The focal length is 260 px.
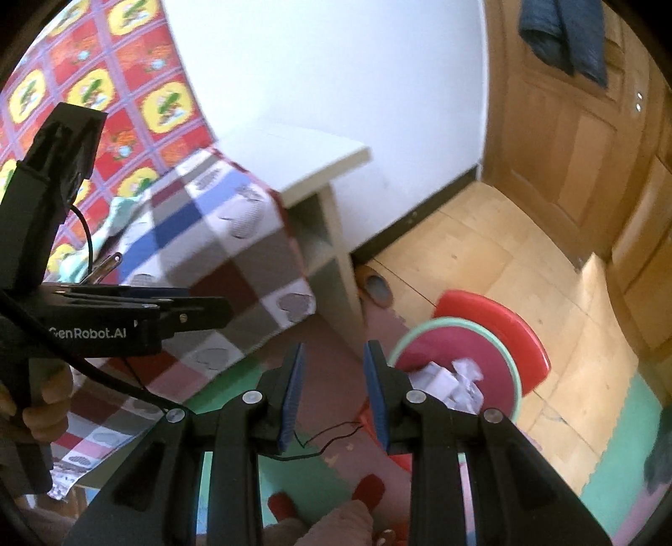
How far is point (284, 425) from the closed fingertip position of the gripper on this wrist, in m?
0.060

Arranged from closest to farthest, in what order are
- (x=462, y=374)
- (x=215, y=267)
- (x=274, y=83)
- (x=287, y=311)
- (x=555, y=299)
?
(x=215, y=267) → (x=287, y=311) → (x=462, y=374) → (x=274, y=83) → (x=555, y=299)

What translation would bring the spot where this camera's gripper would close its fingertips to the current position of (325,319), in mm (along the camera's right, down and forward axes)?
(-47, 114, 899)

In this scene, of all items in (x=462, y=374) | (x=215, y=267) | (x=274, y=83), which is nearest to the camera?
(x=215, y=267)

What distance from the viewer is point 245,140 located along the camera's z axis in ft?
1.391

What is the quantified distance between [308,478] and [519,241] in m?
1.416

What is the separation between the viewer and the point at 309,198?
0.375 m

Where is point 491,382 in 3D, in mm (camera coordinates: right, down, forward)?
(301, 196, 409)

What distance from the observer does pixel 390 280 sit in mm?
1096

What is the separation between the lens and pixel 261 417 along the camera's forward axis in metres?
0.074

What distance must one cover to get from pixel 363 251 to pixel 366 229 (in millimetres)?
108

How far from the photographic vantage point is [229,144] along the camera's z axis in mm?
437

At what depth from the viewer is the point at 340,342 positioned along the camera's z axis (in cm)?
97.0

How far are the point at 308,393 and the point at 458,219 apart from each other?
111.6 centimetres

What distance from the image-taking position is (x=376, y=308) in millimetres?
1029

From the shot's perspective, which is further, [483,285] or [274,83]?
[483,285]

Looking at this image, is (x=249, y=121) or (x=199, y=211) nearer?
(x=199, y=211)

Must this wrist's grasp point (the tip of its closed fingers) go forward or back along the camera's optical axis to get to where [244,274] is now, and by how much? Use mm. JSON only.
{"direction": "forward", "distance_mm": 164}

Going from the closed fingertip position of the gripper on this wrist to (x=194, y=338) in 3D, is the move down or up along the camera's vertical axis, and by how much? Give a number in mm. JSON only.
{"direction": "down", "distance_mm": 37}

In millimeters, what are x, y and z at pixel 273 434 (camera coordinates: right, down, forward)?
(-19, 46, 67)

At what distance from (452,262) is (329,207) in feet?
2.956

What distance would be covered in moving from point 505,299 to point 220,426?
1.142m

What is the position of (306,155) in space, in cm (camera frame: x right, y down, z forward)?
(-4.0, -17.1, 31.9)

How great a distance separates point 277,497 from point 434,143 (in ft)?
5.127

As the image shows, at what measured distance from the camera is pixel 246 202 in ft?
0.888

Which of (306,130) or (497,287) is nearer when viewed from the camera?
(306,130)

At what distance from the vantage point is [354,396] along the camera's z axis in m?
0.836
